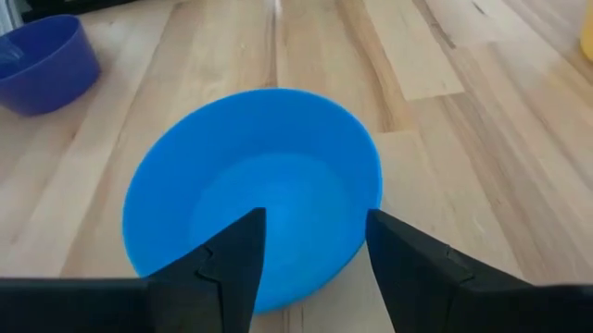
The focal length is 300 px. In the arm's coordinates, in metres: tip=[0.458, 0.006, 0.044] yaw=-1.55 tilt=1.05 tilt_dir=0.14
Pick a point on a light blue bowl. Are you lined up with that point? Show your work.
Light blue bowl: at (272, 151)
Spot straight below the gripper: (334, 264)
Offset right in the picture ≈ -0.031 m
Offset up in the picture ≈ 0.073 m
Picture right, in the arm's axes = (cos(yaw), sin(yaw)) = (cos(-1.55), sin(-1.55)) = (0.021, -1.000)
Picture up, in the arm's axes = (-sin(yaw), cos(yaw)) = (1.000, 0.021)
Move = offset right × picture right + offset up × picture up = -0.031 × (0.021, -1.000) + 0.073 × (1.000, 0.021) = (0.072, 0.033) m
Target = tip + move = (0.458, 0.006) + (0.072, 0.033) = (0.530, 0.039) m
Length of the move = √(0.072² + 0.033²) = 0.079 m
Lined up (within 0.02 m)? 0.079 ≥ 0.02, so no
